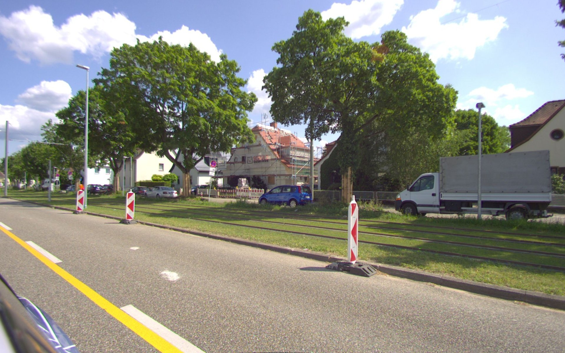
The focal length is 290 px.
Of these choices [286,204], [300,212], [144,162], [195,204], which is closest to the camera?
[300,212]

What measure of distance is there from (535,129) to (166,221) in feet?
90.2

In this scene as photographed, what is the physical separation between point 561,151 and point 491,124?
65.8 feet

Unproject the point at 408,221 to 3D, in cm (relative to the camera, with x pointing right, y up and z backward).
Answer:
(542, -188, -1218)

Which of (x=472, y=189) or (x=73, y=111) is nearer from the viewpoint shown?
(x=472, y=189)

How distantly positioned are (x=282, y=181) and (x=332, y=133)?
1680cm

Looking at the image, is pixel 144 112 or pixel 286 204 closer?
pixel 286 204

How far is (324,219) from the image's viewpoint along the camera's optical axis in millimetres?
13396

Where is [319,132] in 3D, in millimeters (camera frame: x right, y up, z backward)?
(2635, 2624, -18608)

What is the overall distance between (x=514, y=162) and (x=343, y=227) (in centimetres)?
742

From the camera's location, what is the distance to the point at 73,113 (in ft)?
113

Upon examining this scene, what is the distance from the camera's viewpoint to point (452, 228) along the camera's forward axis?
10.3 meters

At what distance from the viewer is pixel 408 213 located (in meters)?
12.9

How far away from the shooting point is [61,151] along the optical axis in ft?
166

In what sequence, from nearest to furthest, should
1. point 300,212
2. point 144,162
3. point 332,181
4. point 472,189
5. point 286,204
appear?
point 472,189
point 300,212
point 286,204
point 332,181
point 144,162

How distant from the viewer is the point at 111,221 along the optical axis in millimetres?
11500

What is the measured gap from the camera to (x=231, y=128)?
2596 cm

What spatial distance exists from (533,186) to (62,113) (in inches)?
1748

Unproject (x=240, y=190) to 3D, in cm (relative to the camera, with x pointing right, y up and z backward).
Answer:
(-429, -163, -3349)

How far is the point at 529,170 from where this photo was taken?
1129 cm

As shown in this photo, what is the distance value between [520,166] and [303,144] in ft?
120

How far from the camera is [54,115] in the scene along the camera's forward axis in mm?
35668

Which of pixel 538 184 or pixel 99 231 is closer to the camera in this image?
pixel 99 231
